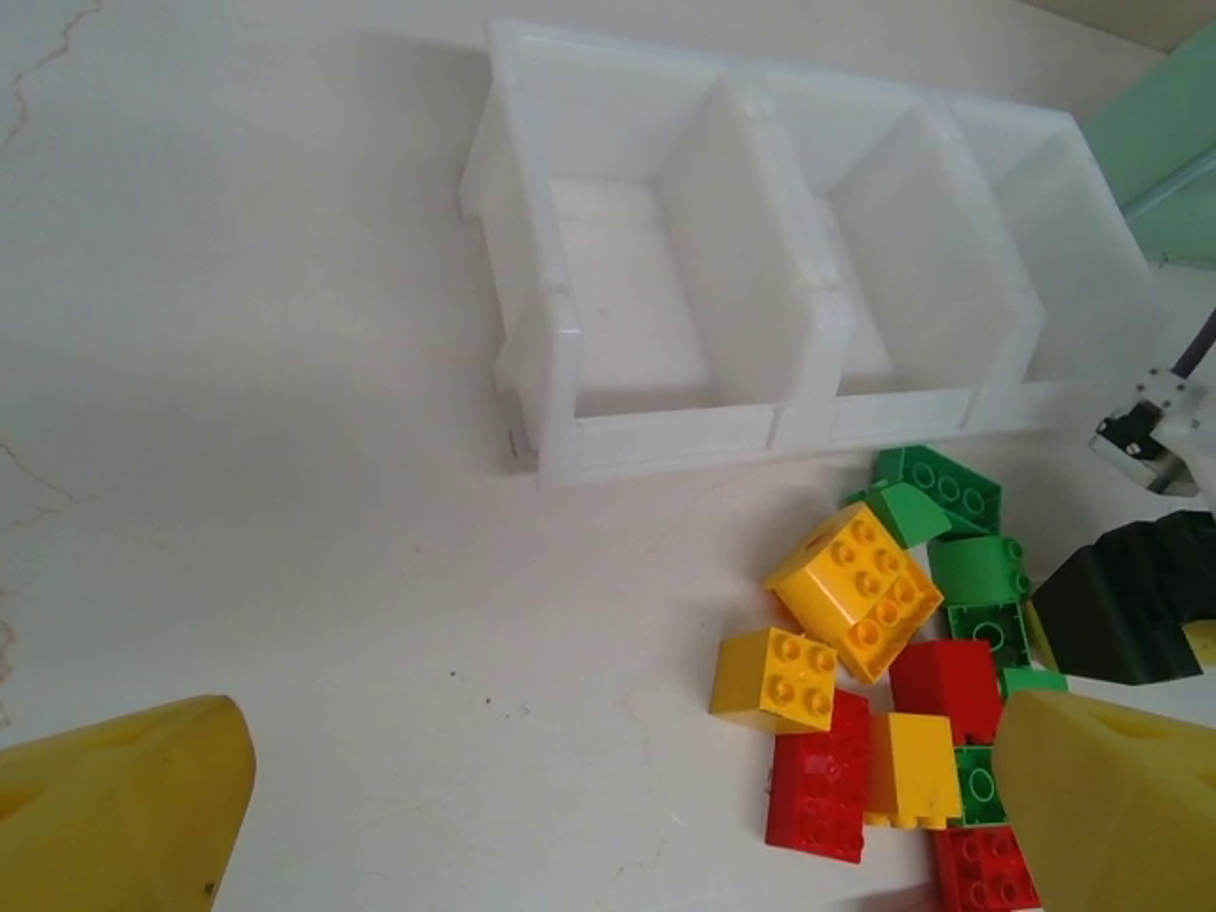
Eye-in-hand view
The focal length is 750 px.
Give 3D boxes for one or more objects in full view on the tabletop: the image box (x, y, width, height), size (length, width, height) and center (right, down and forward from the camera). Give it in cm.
1. yellow toy brick: [711, 629, 125, 104]; [3.4, 3.4, 4.2]; [6.3, 9.1, 29.4] cm
2. yellow toy brick: [766, 504, 142, 138]; [5.3, 3.7, 4.2]; [9.3, 5.1, 32.3] cm
3. white plastic bin: [462, 25, 387, 458]; [17.2, 12.8, 7.8]; [1.3, -8.0, 32.1] cm

